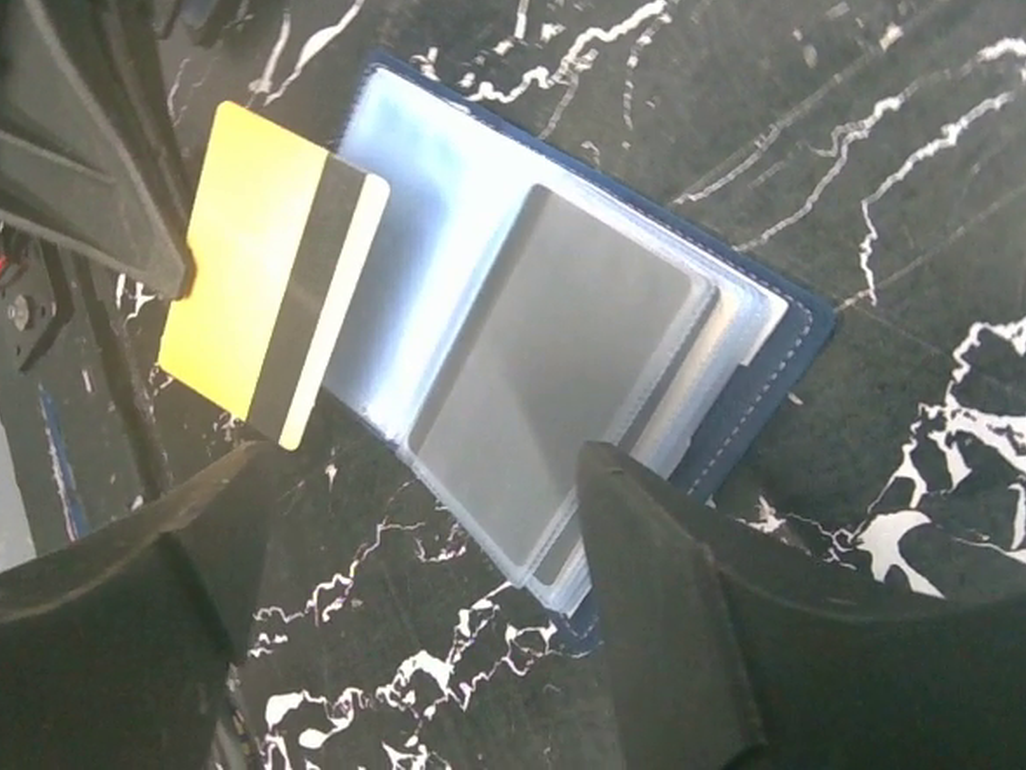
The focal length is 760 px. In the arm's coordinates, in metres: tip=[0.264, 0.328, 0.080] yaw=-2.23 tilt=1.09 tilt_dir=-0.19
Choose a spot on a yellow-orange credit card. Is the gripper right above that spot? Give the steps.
Yellow-orange credit card: pixel (288, 208)
Going straight down, the gripper lands at: (557, 442)
Offset right in the picture ≈ -0.054 m
Offset up in the picture ≈ 0.060 m
Picture right, in the arm's axes = (cos(yaw), sin(yaw)) = (cos(-2.23), sin(-2.23)) = (-0.612, -0.790)
Picture up, in the arm's axes = (-sin(yaw), cos(yaw)) = (0.790, -0.612)
Move = offset right * picture right + offset up * picture up = -0.054 * (-0.612, -0.790) + 0.060 * (0.790, -0.612) = (0.080, 0.006) m
New position = tip + move = (0.264, 0.328) + (0.080, 0.006) = (0.344, 0.334) m
Distance to move = sqrt(0.080^2 + 0.006^2) = 0.080 m
Lined up (within 0.02 m)? 0.080 >= 0.02, so no
